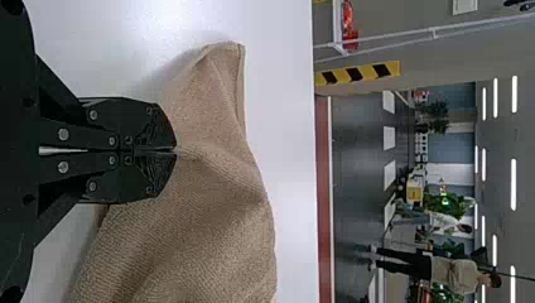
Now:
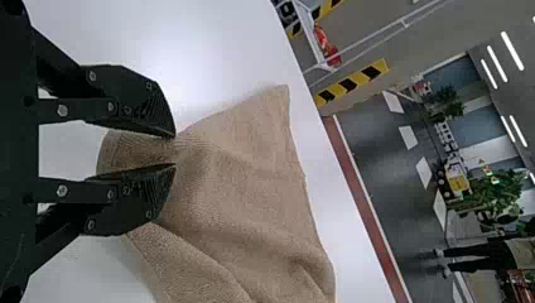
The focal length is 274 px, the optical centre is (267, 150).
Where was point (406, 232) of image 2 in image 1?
[352, 224]
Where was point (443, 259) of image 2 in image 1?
[374, 255]
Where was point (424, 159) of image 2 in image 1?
[394, 163]
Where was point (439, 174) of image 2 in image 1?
[401, 180]
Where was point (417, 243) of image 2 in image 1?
[357, 235]
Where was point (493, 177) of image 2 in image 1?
[445, 198]
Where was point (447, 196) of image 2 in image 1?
[400, 201]
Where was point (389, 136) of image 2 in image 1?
[371, 132]
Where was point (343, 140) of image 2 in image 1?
[329, 123]
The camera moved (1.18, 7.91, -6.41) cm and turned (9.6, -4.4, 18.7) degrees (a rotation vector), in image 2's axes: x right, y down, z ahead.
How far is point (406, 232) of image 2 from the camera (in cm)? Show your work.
Match in image 1: (352, 224)
Lens distortion: small
With the camera's turn undone = (352, 224) rotated by (-9.6, 4.4, -18.7) degrees = (410, 240)
Parallax in y = 240 - 232 = 8 px, too small to triangulate
Estimated depth ≈ 368.7 cm
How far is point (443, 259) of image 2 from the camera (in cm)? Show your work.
Match in image 1: (374, 255)
Lens distortion: small
With the camera's turn undone = (374, 255) rotated by (-9.6, 4.4, -18.7) degrees = (447, 267)
Parallax in y = 267 - 259 = 8 px, too small to triangulate
Estimated depth ≈ 451.7 cm
